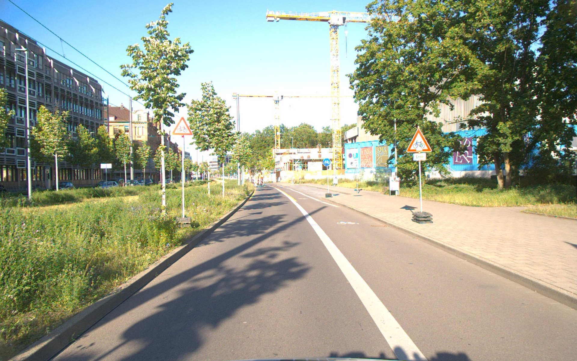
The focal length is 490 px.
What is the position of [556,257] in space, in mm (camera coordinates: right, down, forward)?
(4598, 1333, 8482)

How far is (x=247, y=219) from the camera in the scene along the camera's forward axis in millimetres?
17612

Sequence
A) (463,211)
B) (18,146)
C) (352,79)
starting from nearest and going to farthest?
1. (463,211)
2. (352,79)
3. (18,146)

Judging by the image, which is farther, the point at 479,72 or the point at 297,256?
the point at 479,72

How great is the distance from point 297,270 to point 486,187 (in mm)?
27110

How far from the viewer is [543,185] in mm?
24605

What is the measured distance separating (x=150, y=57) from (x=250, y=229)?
5477 millimetres

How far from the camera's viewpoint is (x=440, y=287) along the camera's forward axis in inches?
274

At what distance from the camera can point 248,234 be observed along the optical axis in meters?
13.1

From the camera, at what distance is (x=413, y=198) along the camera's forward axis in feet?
95.0

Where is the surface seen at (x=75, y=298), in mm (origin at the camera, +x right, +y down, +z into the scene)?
(-2336, 1238, 5210)

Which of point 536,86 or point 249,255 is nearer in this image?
point 249,255

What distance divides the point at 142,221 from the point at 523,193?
1882 centimetres

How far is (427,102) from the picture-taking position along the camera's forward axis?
120ft

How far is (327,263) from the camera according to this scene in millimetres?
8816

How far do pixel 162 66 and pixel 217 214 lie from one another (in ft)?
19.9

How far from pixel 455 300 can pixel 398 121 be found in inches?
1230

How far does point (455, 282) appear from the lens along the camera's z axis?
725 centimetres

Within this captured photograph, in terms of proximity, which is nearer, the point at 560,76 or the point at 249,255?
the point at 249,255

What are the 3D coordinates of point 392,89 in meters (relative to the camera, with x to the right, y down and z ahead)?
(6.86, -5.76, 33.39)

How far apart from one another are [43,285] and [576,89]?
2864 cm

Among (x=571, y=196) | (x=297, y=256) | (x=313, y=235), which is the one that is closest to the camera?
(x=297, y=256)

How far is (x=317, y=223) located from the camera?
16189 mm
